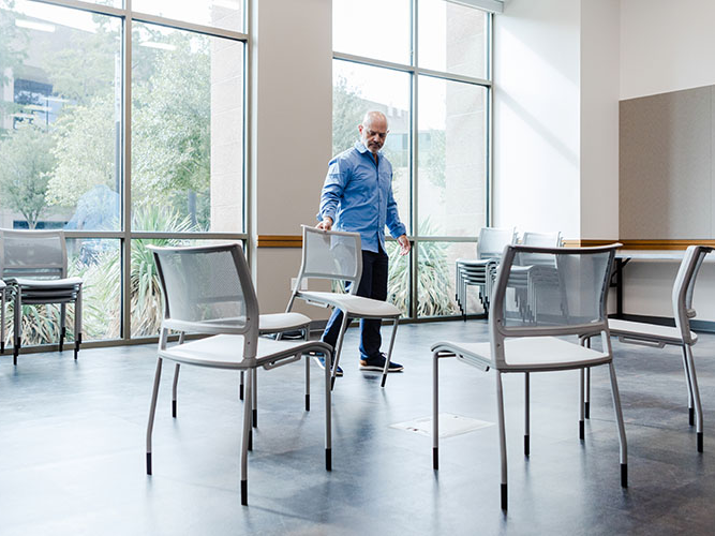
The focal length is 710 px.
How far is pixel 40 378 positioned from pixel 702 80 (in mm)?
6571

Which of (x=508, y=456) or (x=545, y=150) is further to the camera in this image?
(x=545, y=150)

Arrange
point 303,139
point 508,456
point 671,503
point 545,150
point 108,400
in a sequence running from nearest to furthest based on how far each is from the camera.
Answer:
point 671,503 < point 508,456 < point 108,400 < point 303,139 < point 545,150

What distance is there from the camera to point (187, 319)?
7.98 feet

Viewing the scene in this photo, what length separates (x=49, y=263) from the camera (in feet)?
17.4

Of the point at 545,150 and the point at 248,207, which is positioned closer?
the point at 248,207

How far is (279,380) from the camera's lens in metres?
4.29

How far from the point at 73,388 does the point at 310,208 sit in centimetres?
314

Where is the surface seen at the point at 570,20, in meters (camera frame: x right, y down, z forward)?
(2.28, -2.64, 7.57)

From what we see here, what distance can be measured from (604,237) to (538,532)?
20.4 feet

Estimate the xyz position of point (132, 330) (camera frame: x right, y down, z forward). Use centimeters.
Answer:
(-188, 52, 593)

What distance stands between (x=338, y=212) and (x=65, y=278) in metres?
2.28

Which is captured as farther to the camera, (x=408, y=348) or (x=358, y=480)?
(x=408, y=348)

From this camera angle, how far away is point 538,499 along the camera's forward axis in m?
2.29

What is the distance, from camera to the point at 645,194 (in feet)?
24.9

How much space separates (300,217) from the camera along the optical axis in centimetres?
664

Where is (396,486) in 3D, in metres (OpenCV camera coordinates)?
(0.13, 0.74, 2.41)

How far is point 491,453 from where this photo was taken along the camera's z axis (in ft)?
9.11

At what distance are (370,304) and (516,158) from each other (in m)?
5.01

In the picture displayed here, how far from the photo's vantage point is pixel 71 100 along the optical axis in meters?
5.64

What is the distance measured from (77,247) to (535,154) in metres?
4.96

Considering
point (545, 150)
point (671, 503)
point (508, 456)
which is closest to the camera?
point (671, 503)

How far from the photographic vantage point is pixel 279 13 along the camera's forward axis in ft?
21.2
